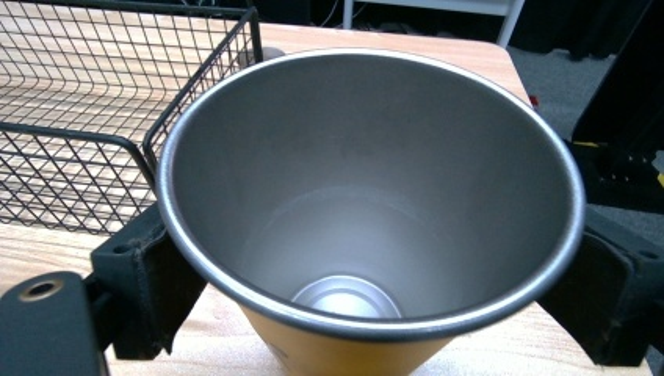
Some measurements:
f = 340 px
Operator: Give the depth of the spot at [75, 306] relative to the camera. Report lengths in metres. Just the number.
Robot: 0.053
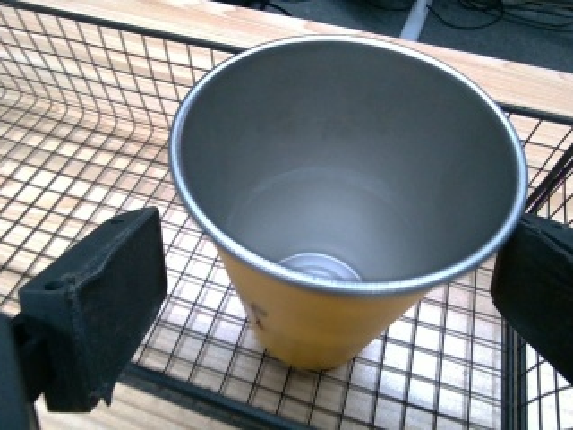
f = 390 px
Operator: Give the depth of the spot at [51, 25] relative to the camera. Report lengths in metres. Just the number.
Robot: 0.336
